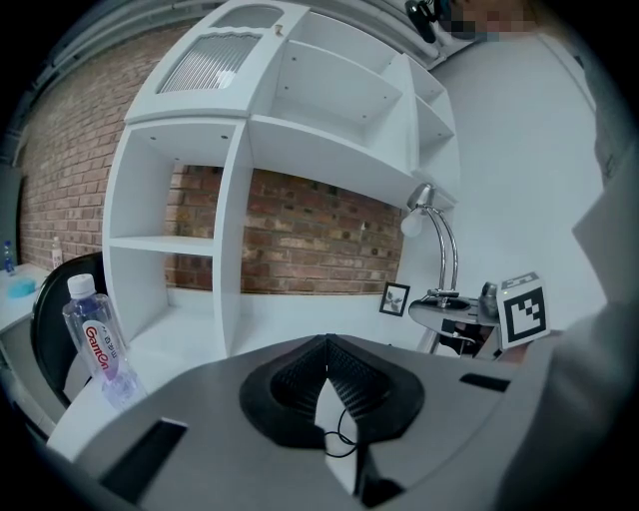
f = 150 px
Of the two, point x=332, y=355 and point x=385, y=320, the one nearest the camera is point x=332, y=355.
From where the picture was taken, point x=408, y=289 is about 61.7 cm away.
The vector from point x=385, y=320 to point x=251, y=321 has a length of 59.1 cm.
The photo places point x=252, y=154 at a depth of 33.7 cm.
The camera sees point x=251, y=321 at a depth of 43.9 cm.
